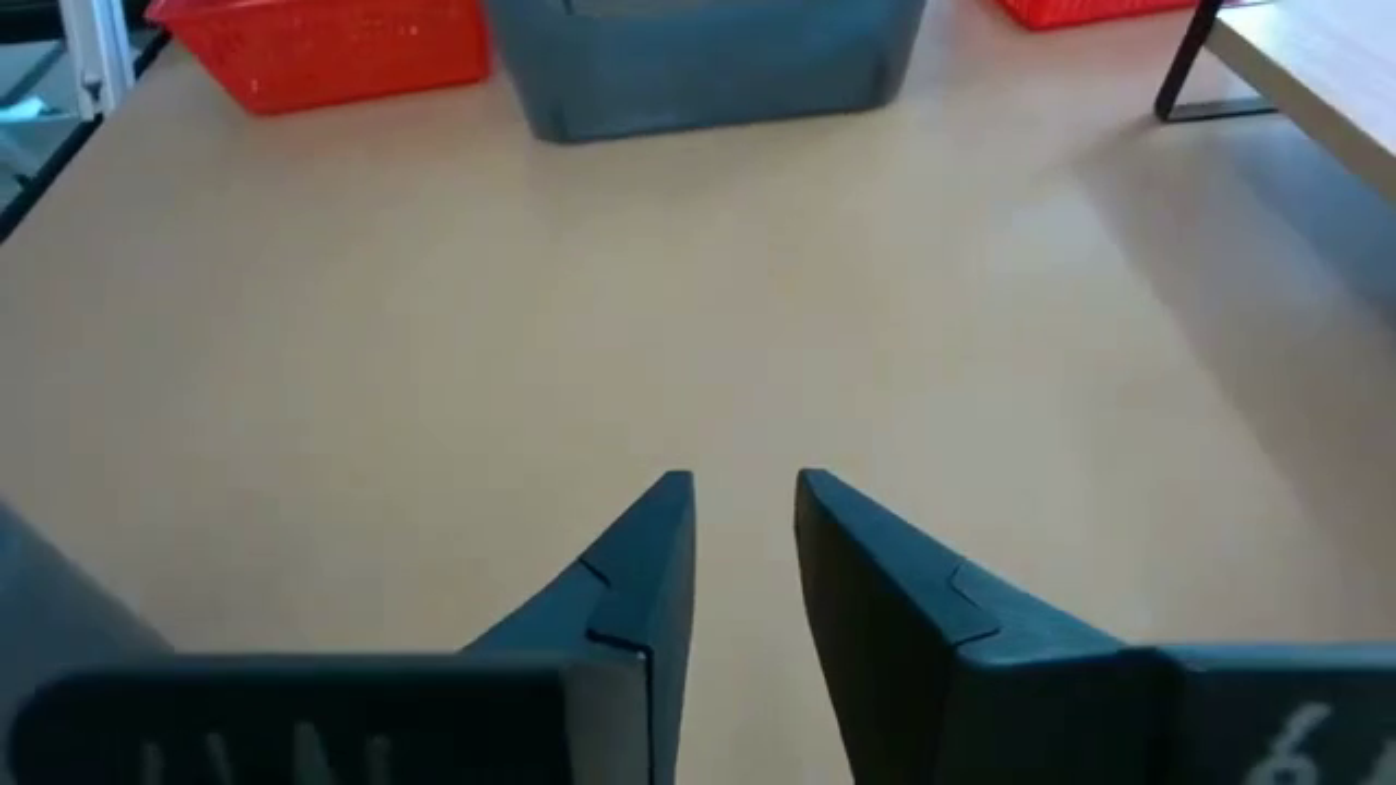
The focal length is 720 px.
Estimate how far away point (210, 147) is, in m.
0.340
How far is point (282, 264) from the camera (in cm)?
28.2
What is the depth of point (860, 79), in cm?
30.7
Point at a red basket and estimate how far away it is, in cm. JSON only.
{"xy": [293, 53], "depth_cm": 33.1}
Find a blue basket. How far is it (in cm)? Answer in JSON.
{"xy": [627, 66], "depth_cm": 29.2}
